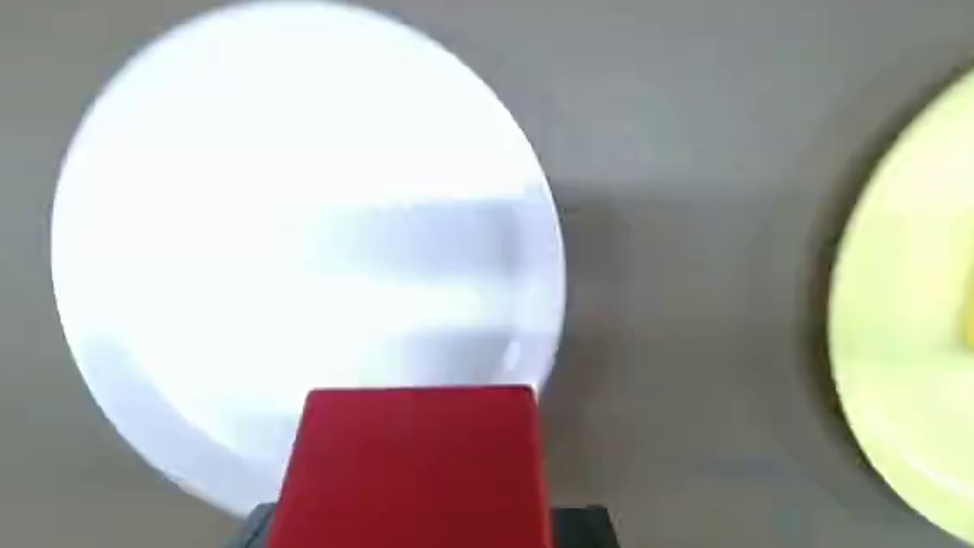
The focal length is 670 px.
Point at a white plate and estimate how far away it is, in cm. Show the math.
Position in the image: (301, 203)
Opposite edges: (65, 331), (523, 136)
Apparent span = √((523 - 65)² + (331 - 136)²) = 498 px
Real span ≈ 18.2 cm
Distance = focal length × real span / apparent span = 670 × 18.2 / 498 = 24.5 cm
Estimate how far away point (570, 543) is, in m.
0.123
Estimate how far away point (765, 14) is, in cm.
22.3
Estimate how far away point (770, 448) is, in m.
0.250
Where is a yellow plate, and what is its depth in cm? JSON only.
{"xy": [931, 405], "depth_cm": 23.6}
